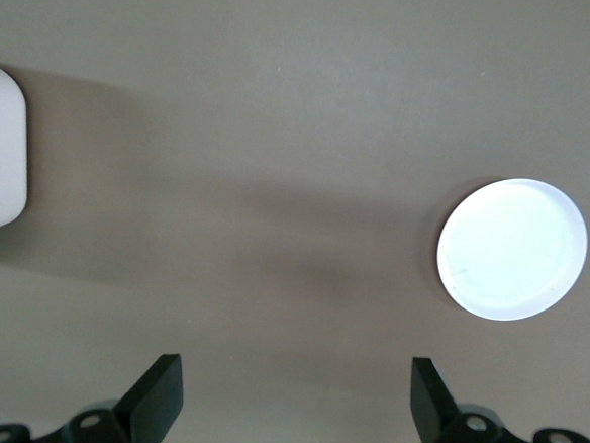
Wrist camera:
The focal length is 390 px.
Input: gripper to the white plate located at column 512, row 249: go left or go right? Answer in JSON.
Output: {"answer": "right"}
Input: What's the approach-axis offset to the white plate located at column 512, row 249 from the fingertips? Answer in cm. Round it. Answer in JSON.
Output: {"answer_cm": 34}
